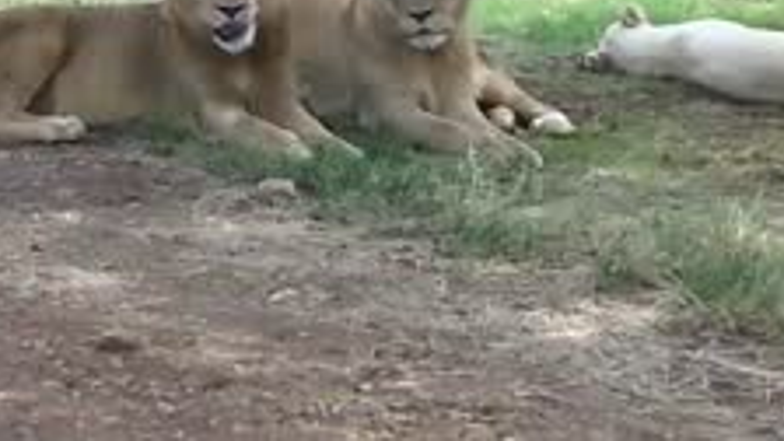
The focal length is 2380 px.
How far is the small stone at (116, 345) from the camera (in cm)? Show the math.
Opposite edges: (91, 344), (141, 344)
Real size ≈ 8.5 cm
Size in the image = 141 - 91 = 50 px
Distance = focal length * real size / size in the image = 2380 * 8.5 / 50 = 404.6 cm
